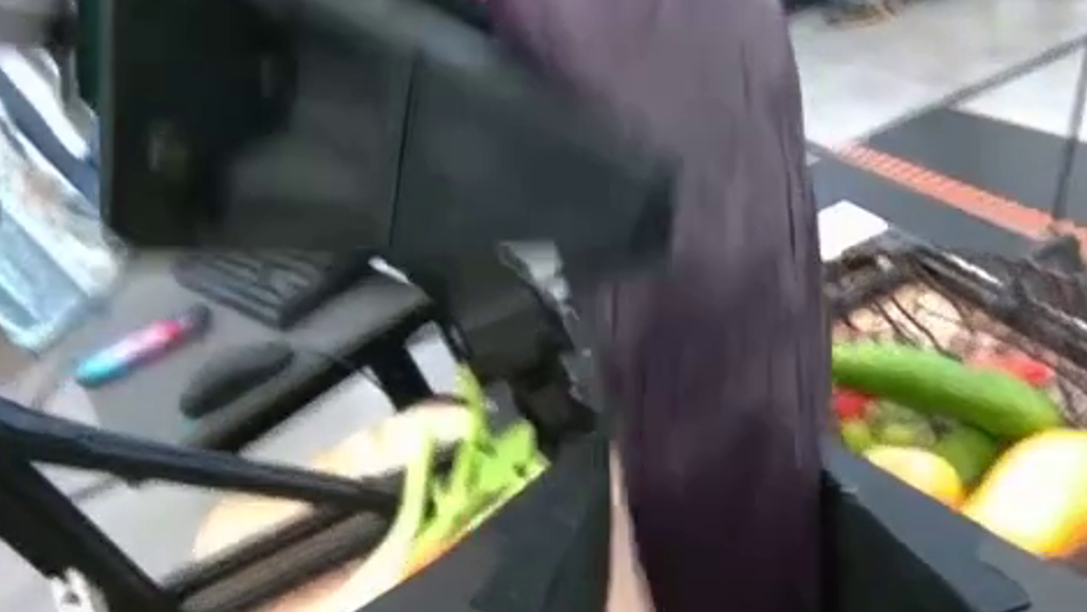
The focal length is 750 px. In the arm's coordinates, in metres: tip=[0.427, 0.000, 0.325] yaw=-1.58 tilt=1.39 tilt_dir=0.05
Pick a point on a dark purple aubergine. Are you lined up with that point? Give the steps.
Dark purple aubergine: at (638, 12)
Spot straight below the gripper: (712, 463)
Error right in the image ≈ 0.009 m, after correcting for the viewing angle (in raw pixels, the point is left of the landing spot)
Error up in the image ≈ 0.006 m
Image right, in the arm's axes = (cos(yaw), sin(yaw)) = (cos(-1.58), sin(-1.58)) = (-0.009, -1.000)
Image up, in the arm's axes = (-sin(yaw), cos(yaw)) = (1.000, -0.009)
Move = error right · image right + error up · image up = 0.009 · (-0.009, -1.000) + 0.006 · (1.000, -0.009) = (0.006, -0.009) m
Target = tip + move = (0.427, 0.000) + (0.006, -0.009) = (0.433, -0.009) m
Distance to move = √(0.006² + (-0.009)²) = 0.011 m
Lined up (within 0.02 m)? 0.011 < 0.02, so yes
